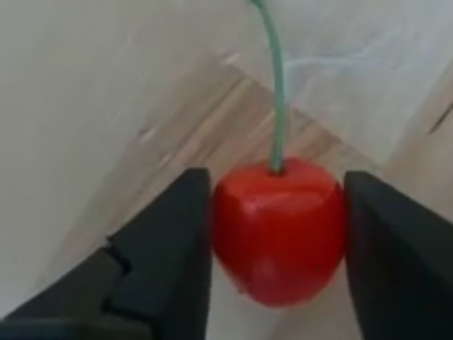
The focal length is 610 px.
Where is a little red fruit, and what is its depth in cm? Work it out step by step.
Position in the image: (279, 209)
Edge pixels: (279, 173), (279, 307)
Size in the image = 307 - 173 = 134 px
Real size ~ 2.2 cm
Depth = focal length * real size / size in the image = 610 * 2.2 / 134 = 10.0 cm
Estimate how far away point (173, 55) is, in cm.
11.3
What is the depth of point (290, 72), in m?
0.116
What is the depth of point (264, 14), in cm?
11.4
